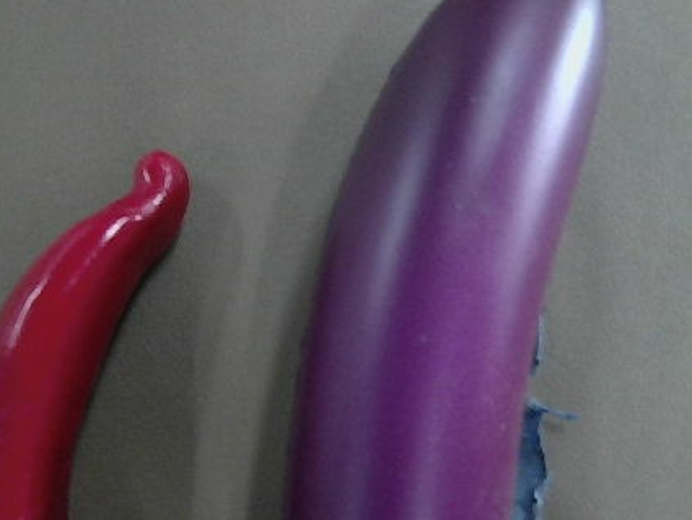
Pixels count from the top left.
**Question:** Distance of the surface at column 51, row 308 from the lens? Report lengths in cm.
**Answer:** 14.6 centimetres, roughly.

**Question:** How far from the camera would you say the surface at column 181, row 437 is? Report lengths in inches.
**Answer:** 6.3 inches.

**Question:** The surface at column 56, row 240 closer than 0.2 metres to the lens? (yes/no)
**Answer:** yes

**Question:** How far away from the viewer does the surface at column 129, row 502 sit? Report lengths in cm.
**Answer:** I'd say 15.7 centimetres.

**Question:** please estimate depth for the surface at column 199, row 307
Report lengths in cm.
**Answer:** The depth is 16.4 centimetres.

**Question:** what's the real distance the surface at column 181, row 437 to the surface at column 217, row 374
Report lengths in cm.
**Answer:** Looks like 1.5 centimetres.

